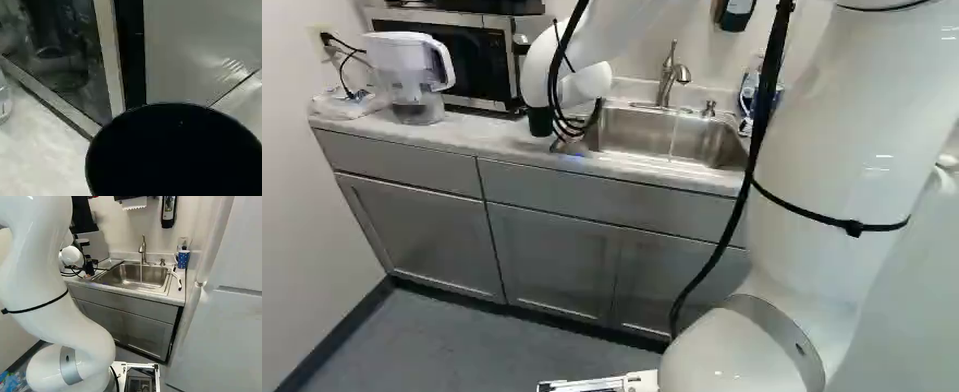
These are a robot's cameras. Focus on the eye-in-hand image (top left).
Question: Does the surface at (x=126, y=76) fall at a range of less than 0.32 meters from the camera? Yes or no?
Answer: yes

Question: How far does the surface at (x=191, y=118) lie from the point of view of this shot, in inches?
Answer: Close to 5.7 inches.

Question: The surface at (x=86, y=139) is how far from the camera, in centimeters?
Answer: It's about 36.7 centimeters away.

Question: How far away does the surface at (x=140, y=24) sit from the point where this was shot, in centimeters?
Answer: Looks like 20.7 centimeters.

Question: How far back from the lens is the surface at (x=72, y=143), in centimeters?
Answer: Around 36.3 centimeters.

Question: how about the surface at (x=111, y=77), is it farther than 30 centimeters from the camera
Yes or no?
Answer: no

